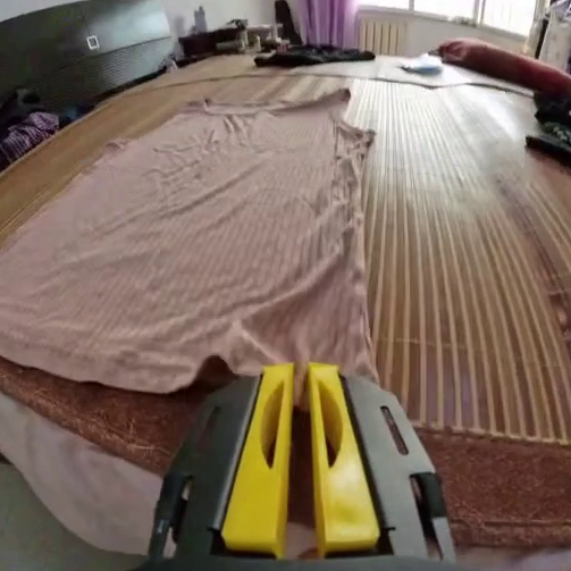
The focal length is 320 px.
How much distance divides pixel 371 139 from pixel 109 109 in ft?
3.17

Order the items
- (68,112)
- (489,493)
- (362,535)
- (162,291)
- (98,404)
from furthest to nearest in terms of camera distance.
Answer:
(68,112), (162,291), (98,404), (489,493), (362,535)

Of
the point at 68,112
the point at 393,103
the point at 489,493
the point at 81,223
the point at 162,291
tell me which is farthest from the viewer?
the point at 68,112

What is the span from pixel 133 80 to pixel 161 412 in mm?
2157

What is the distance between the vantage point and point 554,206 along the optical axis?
0.31m

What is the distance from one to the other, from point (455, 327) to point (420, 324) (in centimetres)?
2.8

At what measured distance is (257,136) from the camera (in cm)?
54.2

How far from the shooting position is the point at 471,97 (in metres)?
0.72

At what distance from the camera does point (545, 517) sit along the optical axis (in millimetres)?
109

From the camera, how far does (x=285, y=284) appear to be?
0.27 m

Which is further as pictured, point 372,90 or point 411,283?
point 372,90

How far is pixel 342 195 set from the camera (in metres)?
0.37

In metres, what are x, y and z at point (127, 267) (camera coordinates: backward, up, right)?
(-0.304, 0.022, -0.160)

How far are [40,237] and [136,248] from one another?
7.84 inches

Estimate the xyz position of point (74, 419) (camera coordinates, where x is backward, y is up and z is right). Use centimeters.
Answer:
(-19.0, -9.1, -15.6)

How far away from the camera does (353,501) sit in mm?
58

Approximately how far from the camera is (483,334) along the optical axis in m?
0.21

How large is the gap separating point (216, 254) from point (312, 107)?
519mm

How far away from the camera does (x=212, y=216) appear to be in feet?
1.17

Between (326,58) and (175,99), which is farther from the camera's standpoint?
(326,58)

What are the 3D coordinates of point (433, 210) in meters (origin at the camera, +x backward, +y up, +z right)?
(-0.338, 0.089, 0.166)

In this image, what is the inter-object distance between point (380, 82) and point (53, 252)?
972mm

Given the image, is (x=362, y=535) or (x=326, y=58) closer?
(x=362, y=535)
